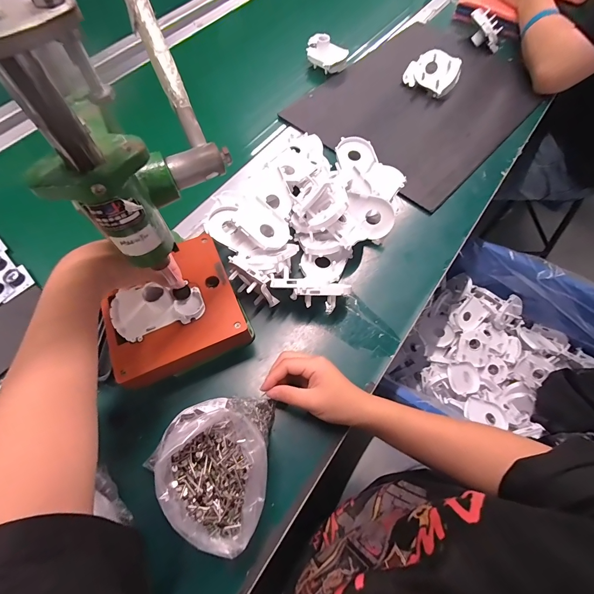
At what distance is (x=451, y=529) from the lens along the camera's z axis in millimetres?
225

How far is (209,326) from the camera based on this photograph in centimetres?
36.5

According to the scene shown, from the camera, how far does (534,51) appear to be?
627 millimetres

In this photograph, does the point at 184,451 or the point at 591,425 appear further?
the point at 591,425

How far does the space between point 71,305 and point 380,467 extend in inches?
19.20

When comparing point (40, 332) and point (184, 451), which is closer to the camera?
point (40, 332)

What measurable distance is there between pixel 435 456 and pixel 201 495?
247 mm

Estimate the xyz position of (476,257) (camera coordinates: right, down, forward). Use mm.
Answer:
(400, -87, 693)

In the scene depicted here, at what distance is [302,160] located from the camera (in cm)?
52.8

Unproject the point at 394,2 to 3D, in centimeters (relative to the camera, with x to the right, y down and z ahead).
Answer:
(39.0, -117.4, 124.2)

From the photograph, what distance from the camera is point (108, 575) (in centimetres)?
17.6

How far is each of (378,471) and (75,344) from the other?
470mm

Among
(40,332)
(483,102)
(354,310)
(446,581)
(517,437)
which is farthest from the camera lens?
(483,102)

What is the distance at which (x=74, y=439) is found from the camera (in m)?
0.22

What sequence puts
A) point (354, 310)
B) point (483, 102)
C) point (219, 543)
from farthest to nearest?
point (483, 102), point (354, 310), point (219, 543)

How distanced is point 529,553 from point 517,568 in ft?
0.04

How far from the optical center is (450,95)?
24.55 inches

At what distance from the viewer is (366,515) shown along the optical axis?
367mm

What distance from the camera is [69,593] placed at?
0.528 feet

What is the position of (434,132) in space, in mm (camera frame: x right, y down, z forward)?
(260, -310, 587)

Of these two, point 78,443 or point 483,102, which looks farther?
point 483,102

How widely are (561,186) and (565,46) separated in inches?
13.28

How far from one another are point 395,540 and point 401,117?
67.0 cm
